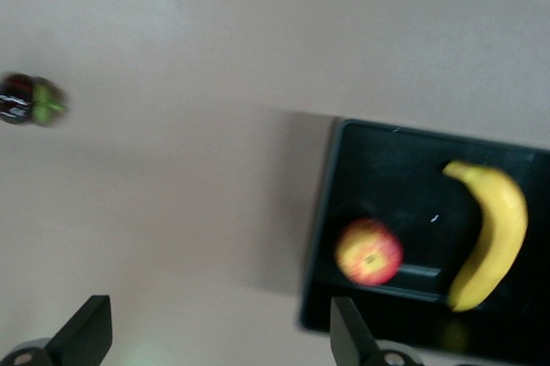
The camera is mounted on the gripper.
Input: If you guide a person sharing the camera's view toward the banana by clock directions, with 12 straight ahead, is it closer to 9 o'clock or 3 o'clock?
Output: 3 o'clock.
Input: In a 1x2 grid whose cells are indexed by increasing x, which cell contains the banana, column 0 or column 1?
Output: Column 1.
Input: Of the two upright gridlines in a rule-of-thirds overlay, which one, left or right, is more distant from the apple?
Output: Left.
